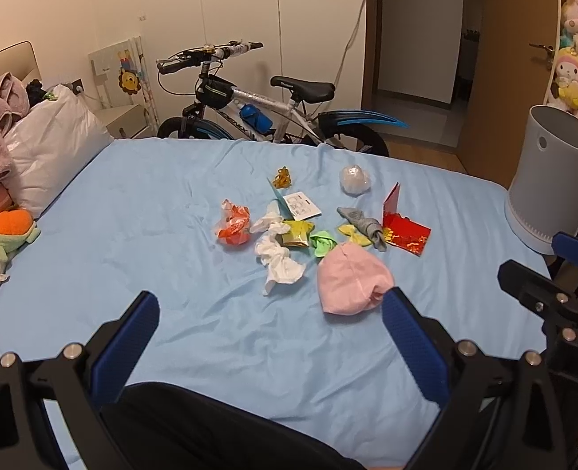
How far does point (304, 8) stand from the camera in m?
0.903

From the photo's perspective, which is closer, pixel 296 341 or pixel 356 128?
pixel 296 341

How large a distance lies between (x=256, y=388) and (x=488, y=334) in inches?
15.30

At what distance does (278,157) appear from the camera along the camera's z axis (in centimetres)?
72.2

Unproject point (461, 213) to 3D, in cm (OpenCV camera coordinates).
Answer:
(41.7, -4.4, 55.9)

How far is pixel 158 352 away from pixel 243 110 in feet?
3.217

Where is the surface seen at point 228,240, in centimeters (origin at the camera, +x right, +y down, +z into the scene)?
(-11.1, 1.1, 49.6)

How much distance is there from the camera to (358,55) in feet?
3.348

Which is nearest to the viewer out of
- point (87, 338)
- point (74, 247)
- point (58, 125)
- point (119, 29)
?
point (87, 338)

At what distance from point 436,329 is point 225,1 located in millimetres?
1452

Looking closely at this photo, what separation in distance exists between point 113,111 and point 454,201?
1724mm

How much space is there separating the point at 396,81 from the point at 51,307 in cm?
323.6

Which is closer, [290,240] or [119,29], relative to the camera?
[290,240]

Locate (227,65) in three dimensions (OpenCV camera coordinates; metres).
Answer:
(-0.304, -0.865, 1.173)

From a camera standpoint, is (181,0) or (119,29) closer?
(181,0)

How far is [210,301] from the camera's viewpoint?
42.1 cm

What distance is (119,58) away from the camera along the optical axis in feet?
3.589

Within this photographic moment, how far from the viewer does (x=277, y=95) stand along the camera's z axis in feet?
4.112

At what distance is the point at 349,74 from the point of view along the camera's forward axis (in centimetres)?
110.1

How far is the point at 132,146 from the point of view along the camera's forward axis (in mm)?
826

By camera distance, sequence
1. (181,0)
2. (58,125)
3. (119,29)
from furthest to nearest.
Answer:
(119,29), (181,0), (58,125)

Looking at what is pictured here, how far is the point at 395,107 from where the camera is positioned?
2396 millimetres

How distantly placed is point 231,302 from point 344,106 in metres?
1.156
